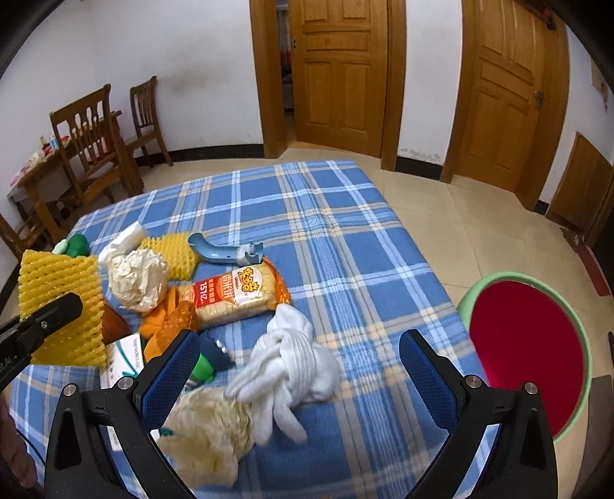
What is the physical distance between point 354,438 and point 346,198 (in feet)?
0.83

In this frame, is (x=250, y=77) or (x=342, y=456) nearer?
(x=342, y=456)

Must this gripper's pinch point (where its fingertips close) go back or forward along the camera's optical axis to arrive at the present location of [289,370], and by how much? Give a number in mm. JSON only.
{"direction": "back", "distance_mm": 23}

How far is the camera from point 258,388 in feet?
0.34

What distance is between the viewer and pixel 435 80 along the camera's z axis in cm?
94.7

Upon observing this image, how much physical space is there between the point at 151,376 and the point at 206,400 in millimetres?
52

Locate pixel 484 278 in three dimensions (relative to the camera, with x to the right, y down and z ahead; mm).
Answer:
(218, 19, 221)

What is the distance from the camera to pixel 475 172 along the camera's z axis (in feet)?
4.76

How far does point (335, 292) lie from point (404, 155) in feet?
5.22

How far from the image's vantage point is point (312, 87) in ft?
4.95

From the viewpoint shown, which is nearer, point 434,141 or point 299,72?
point 434,141

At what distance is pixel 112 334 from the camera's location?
0.15 m

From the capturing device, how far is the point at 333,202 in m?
0.28

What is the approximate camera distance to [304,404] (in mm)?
131

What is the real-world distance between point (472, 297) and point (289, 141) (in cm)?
208.5

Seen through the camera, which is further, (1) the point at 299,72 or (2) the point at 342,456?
(1) the point at 299,72

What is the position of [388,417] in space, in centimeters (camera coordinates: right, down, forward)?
(5.5, 9.8, 12.0)

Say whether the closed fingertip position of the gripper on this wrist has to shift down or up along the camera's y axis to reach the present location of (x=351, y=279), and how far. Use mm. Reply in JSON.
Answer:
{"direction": "up", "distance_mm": 22}

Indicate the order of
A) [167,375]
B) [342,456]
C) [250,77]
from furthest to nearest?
[250,77], [342,456], [167,375]

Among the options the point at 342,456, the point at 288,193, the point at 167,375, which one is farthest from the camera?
the point at 288,193

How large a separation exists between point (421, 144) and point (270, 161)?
3.647 feet

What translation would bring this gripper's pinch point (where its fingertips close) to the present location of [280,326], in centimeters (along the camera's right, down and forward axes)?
(-1.3, 0.1, 0.7)

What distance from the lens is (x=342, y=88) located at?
4.625ft

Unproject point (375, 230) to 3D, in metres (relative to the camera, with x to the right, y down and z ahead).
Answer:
(0.077, -0.034, 0.241)

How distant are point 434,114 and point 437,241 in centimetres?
86.8

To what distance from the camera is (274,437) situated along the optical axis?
4.60 inches

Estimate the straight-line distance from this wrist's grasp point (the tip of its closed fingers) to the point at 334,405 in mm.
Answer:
57
